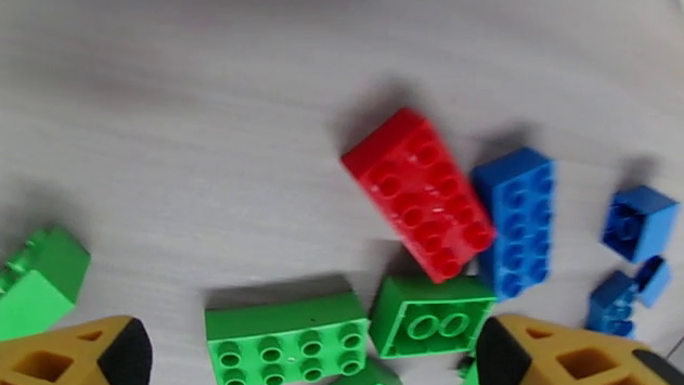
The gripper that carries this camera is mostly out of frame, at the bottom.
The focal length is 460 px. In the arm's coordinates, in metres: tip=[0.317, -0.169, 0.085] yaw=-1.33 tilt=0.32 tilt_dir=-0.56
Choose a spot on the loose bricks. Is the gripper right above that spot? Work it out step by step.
Loose bricks: at (514, 219)
Where the gripper would land: (255, 211)
Offset right in the picture: about 0.101 m
Offset up in the picture: about -0.007 m
Picture right, in the arm's axes = (cos(yaw), sin(yaw)) = (cos(-1.33), sin(-1.33)) = (0.238, -0.971)
Picture up, in the arm's axes = (-sin(yaw), cos(yaw)) = (0.971, 0.238)
Move = offset right * picture right + offset up * picture up = 0.101 * (0.238, -0.971) + (-0.007) * (0.971, 0.238) = (0.017, -0.100) m
Goal = tip + move = (0.317, -0.169) + (0.017, -0.100) = (0.334, -0.269) m
Distance to move = sqrt(0.017^2 + (-0.100)^2) = 0.101 m
Lined up (within 0.02 m)? 0.101 >= 0.02, so no
